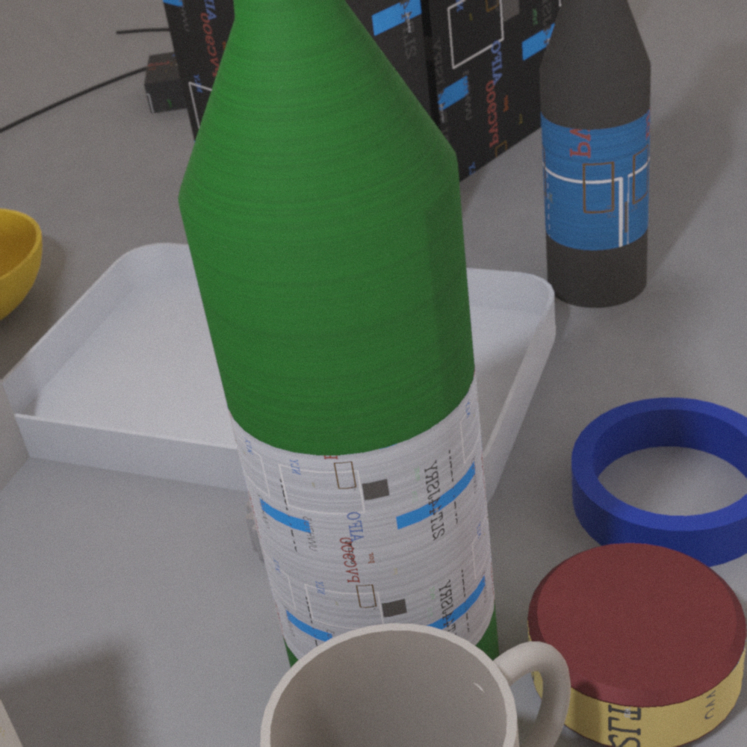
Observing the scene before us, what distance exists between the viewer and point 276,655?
521 millimetres

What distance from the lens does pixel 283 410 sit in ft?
1.236

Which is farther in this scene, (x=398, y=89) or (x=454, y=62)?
(x=454, y=62)

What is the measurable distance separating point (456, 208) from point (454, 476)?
9.6cm

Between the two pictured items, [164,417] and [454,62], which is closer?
[164,417]

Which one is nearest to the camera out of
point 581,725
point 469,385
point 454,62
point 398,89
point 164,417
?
point 398,89

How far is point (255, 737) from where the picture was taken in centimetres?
48.7

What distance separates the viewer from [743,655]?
458 mm

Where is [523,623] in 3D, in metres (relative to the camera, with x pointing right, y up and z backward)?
(0.065, -0.109, -0.519)

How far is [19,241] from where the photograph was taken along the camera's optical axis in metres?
0.806

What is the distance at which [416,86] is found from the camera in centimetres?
70.4

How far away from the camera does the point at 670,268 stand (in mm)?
733

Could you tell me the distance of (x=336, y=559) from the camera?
412 millimetres

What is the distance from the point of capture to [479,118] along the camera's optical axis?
849mm

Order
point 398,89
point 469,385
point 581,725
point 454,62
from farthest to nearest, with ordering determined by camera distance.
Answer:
point 454,62 → point 581,725 → point 469,385 → point 398,89

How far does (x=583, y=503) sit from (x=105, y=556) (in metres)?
0.233

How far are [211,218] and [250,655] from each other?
0.243 meters

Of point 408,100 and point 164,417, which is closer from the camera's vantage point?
point 408,100

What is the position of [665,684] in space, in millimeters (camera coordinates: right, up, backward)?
(108, -115, -442)

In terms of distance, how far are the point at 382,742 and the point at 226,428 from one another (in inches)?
10.08

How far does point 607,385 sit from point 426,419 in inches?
11.18

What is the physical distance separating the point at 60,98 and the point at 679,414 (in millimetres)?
712

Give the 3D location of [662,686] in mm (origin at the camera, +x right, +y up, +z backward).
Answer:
(107, -116, -441)
